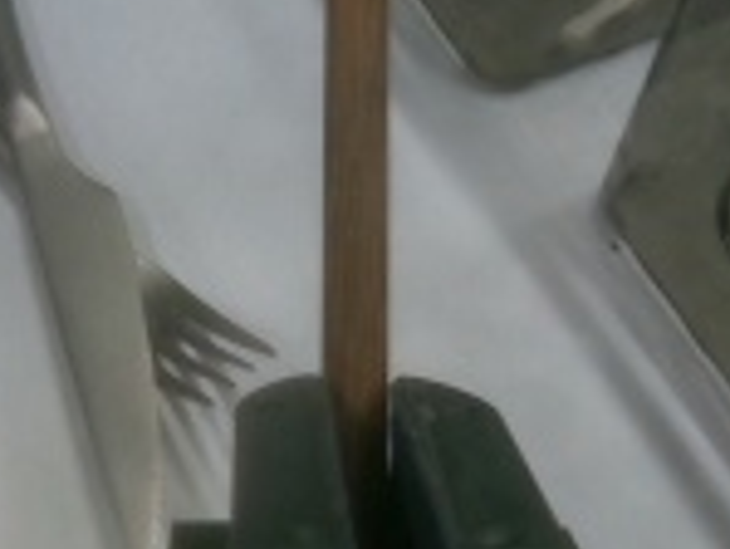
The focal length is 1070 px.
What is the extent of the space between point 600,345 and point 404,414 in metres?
0.16

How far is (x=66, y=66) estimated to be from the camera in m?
0.28

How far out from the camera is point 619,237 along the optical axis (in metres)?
0.26

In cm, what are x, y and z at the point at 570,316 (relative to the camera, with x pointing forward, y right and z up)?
(24.6, 4.6, -1.0)

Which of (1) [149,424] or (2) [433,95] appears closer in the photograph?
(1) [149,424]

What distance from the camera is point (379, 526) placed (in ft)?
0.30

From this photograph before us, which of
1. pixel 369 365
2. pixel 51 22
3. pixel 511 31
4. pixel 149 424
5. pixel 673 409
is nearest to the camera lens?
pixel 369 365

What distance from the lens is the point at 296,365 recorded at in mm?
235

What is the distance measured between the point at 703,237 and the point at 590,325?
32mm

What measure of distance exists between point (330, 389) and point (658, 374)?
6.35 inches

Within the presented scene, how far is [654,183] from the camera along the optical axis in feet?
0.78

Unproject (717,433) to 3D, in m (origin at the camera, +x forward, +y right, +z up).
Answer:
(0.232, 0.074, -0.034)

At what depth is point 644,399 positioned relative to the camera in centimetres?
23.6

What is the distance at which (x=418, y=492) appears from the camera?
0.269 ft

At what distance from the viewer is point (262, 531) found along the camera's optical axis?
7.2cm

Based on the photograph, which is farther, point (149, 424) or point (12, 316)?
point (12, 316)

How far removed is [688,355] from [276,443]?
0.578ft
